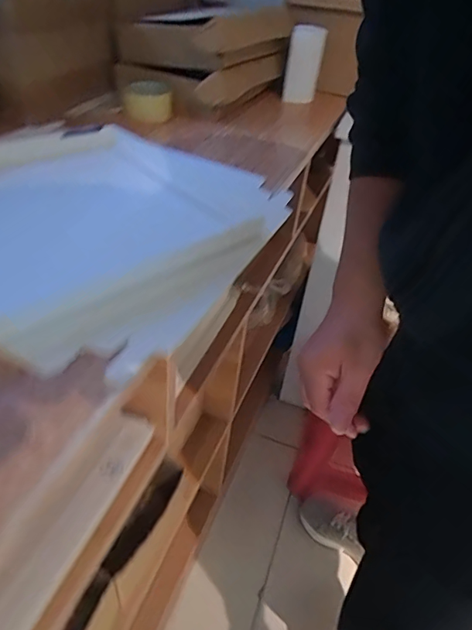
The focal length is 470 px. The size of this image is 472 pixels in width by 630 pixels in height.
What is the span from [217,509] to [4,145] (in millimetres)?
892

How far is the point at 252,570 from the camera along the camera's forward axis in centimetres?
109.1

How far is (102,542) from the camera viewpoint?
44.0 cm

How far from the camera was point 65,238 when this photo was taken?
630 millimetres

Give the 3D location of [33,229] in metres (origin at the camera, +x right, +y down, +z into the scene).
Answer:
(-0.257, -0.109, 0.597)

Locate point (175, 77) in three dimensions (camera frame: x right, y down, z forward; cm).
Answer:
(-10.8, -42.2, 83.2)

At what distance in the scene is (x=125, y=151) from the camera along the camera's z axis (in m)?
0.699

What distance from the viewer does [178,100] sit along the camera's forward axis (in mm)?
831

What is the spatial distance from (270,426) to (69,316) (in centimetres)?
111.3

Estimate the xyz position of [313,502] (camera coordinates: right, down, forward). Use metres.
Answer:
(0.195, 0.472, 1.180)

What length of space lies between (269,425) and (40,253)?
986mm

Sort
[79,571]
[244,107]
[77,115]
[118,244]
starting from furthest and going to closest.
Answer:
[244,107], [77,115], [118,244], [79,571]

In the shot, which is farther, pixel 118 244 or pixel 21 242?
pixel 118 244

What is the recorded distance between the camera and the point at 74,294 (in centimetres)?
66.7

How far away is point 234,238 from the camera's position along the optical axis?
529 mm

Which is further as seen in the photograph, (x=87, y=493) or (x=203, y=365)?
(x=203, y=365)

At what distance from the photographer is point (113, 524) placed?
0.451m

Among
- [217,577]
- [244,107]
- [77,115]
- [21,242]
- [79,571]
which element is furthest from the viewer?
[217,577]

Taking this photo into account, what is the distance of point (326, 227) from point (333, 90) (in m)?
0.304

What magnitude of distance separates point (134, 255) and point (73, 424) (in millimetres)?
412

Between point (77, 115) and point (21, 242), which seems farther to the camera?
point (77, 115)

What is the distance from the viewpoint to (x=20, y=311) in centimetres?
62.4

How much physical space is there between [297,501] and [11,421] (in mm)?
959
